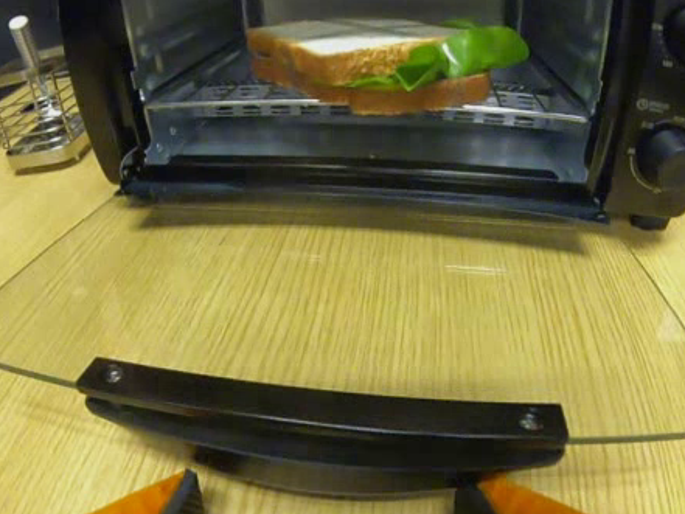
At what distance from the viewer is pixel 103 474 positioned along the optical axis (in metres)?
0.159

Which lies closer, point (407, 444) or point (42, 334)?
point (407, 444)

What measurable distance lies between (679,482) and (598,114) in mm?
195

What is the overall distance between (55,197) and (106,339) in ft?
0.568

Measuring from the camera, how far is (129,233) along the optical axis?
11.36 inches

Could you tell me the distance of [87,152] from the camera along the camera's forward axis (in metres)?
0.367

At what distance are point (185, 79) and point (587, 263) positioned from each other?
26.6cm

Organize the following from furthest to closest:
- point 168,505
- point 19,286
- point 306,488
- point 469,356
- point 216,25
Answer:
point 216,25 → point 19,286 → point 469,356 → point 306,488 → point 168,505

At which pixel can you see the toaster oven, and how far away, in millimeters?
[674,90], 191 millimeters

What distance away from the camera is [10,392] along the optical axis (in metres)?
0.191

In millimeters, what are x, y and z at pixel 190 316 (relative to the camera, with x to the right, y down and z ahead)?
(-72, 32, 233)

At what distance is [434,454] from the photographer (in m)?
0.132

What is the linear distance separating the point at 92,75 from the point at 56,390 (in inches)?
7.10

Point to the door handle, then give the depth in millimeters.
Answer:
[323, 415], 132 millimeters

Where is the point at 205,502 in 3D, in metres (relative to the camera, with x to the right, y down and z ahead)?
(-0.046, 0.096, 0.151)

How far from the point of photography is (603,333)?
212mm

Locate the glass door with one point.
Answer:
[339, 311]

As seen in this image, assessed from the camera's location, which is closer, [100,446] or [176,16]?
[100,446]

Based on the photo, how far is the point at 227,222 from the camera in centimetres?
28.9

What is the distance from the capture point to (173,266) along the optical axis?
0.859ft
